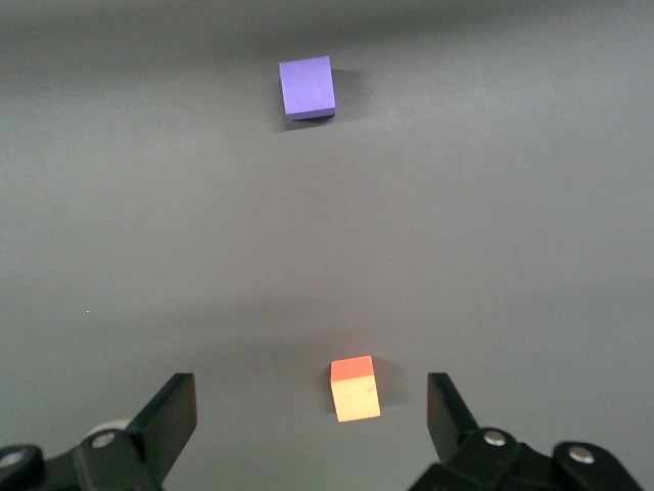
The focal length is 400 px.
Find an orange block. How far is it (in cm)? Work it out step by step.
Pixel: (353, 373)
Opposite edges: (349, 359), (359, 419)
Size in pixels = sqrt((359 - 349)^2 + (419 - 359)^2) = 61 px
True size: about 8.2 cm
Depth = focal length * true size / size in pixels = 400 * 8.2 / 61 = 53.8 cm
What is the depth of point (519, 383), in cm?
59.3
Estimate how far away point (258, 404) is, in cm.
61.3
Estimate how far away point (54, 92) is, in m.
0.536
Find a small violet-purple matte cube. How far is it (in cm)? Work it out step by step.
Pixel: (308, 86)
Opposite edges: (282, 92), (333, 85)
Size in pixels = sqrt((333 - 282)^2 + (92 - 85)^2) = 51 px
True size: about 6.2 cm
Depth = focal length * true size / size in pixels = 400 * 6.2 / 51 = 48.6 cm
